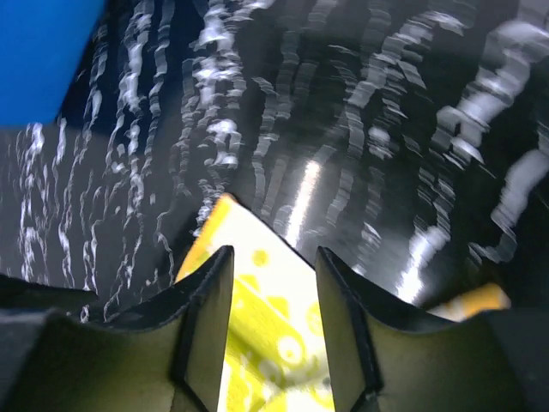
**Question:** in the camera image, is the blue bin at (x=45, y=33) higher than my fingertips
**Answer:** Yes.

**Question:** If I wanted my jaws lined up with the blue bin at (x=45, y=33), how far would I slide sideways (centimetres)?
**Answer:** Probably 21.9 cm left.

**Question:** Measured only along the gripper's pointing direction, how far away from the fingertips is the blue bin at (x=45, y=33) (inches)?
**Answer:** Looks like 9.9 in.

